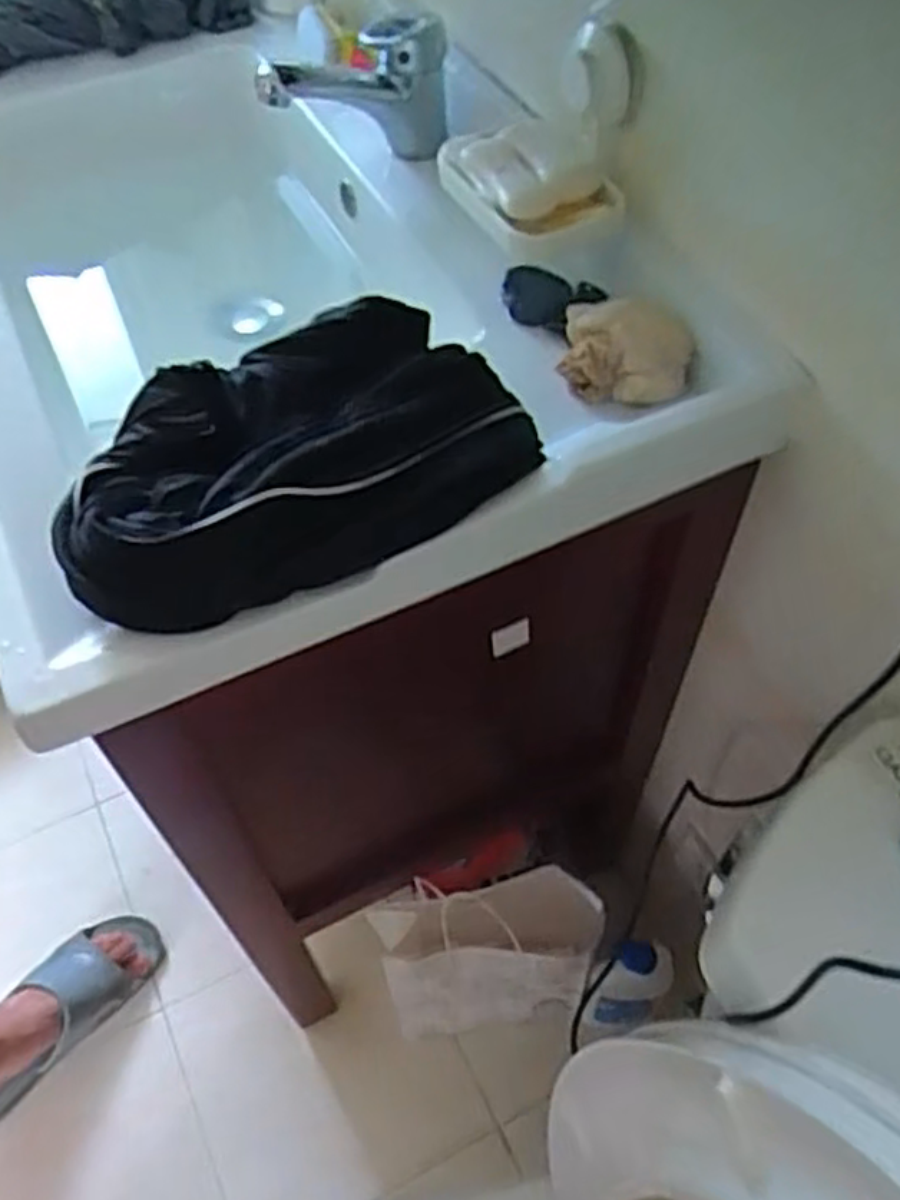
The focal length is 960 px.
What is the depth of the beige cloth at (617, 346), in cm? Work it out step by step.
Opposite edges: (560, 360), (693, 360)
Physical size ≈ 8.2 cm
Size in the image = 693 − 560 = 133 px
Distance from the camera = focal length × physical size / size in the image = 960 × 8.2 / 133 = 59.2 cm
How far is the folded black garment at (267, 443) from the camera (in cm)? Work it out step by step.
Opposite edges: (52, 552), (509, 390)
Physical size ≈ 26.2 cm
Size in the image = √((509 − 52)² + (552 − 390)²) = 485 px
Distance from the camera = focal length × physical size / size in the image = 960 × 26.2 / 485 = 51.9 cm
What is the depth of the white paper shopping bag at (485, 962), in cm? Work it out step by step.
Opposite edges: (385, 978), (604, 932)
Physical size ≈ 24.1 cm
Size in the image = √((604 − 385)² + (978 − 932)²) = 224 px
Distance from the camera = focal length × physical size / size in the image = 960 × 24.1 / 224 = 103.3 cm
